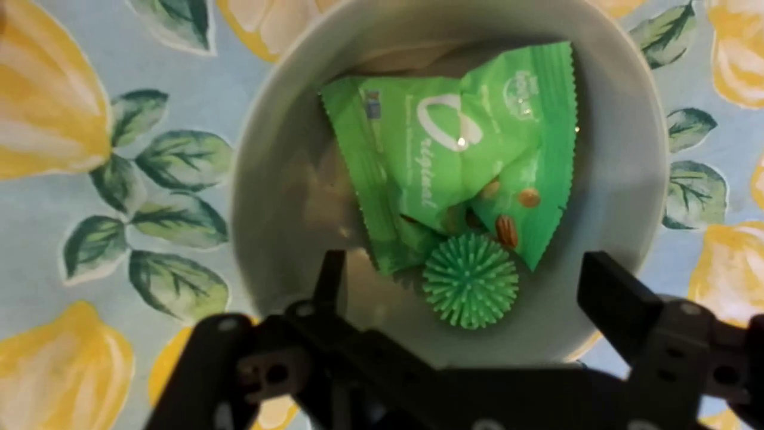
| gripper opening for the green toy | 3.7 cm |
| the green toy distance from lens | 17.1 cm |
| the green packet at pixel column 453, row 156 to the green toy at pixel column 471, row 280 dist | 5.0 cm |
